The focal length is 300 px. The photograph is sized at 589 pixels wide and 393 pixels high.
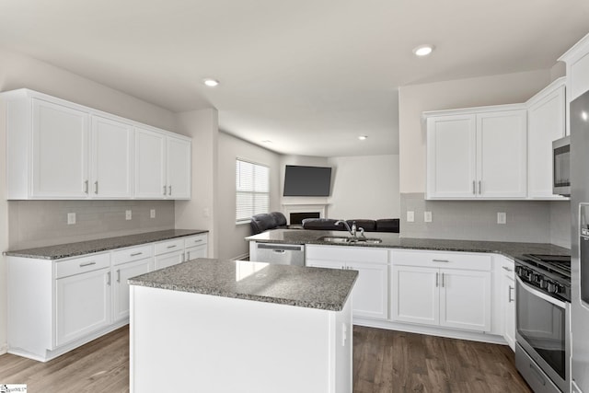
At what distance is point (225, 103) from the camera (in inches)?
163

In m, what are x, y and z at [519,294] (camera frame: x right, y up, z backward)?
(1.70, -0.75, -2.29)

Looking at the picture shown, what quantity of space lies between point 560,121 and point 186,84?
3572 millimetres

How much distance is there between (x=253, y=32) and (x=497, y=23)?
1850mm

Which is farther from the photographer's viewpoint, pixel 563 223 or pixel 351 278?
pixel 563 223

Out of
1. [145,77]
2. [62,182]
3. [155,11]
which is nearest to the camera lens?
[155,11]

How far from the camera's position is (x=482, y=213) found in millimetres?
3281

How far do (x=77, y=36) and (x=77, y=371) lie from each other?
2678 mm

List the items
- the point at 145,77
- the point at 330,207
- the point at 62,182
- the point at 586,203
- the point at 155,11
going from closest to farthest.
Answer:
the point at 586,203 < the point at 155,11 < the point at 62,182 < the point at 145,77 < the point at 330,207

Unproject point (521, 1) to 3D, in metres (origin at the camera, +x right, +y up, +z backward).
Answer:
(1.51, 1.30, -2.01)

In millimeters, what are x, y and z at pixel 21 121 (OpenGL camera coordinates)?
(-2310, 631, -2559)

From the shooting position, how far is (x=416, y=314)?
9.80 feet

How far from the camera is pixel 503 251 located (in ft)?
8.71

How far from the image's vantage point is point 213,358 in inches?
61.5

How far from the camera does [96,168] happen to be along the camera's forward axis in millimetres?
3113

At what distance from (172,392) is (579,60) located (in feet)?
9.91

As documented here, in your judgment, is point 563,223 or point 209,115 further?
point 209,115

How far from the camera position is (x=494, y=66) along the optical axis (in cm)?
301

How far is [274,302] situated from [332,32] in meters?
2.08

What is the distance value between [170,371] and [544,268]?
2.41 m

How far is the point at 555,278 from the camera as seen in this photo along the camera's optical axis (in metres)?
1.80

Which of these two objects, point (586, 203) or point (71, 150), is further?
point (71, 150)

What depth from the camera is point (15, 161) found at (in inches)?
102
